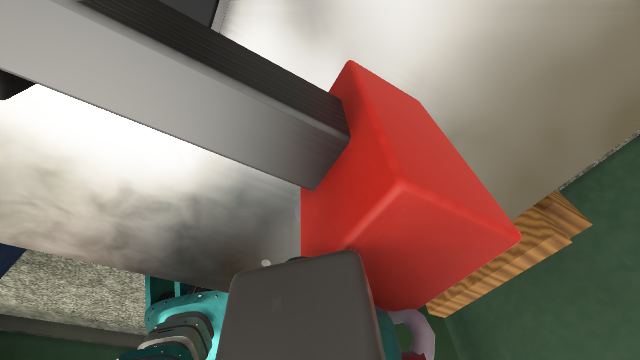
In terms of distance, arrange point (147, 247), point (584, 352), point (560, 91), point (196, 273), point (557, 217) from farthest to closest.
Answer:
1. point (584, 352)
2. point (557, 217)
3. point (196, 273)
4. point (147, 247)
5. point (560, 91)

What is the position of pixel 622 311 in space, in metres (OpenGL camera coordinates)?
(1.256, -0.546, -1.187)

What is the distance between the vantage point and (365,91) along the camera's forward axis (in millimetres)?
91

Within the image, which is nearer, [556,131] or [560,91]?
[560,91]

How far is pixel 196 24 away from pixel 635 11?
1.068 feet

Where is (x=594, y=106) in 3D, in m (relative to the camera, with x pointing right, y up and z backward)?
(0.263, 0.070, -0.274)

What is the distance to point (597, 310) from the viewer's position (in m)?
1.25

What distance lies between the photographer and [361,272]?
2.40 inches

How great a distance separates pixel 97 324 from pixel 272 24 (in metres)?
2.89

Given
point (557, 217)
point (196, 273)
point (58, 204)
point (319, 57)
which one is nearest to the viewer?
point (319, 57)

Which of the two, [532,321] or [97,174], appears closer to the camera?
[97,174]

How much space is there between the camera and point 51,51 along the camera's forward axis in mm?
64

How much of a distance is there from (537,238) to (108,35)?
124.3 cm

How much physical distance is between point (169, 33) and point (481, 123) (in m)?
0.28

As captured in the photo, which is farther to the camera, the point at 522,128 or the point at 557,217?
the point at 557,217

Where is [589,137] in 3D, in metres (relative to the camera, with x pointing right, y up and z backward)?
(0.280, 0.044, -0.297)

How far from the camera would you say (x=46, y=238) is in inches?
13.67

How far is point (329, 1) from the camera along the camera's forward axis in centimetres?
20.7

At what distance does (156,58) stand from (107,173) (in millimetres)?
288

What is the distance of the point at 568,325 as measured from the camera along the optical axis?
1321mm

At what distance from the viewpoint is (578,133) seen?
0.29 metres

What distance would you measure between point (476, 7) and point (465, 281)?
1191 millimetres

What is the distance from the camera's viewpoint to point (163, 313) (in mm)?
626
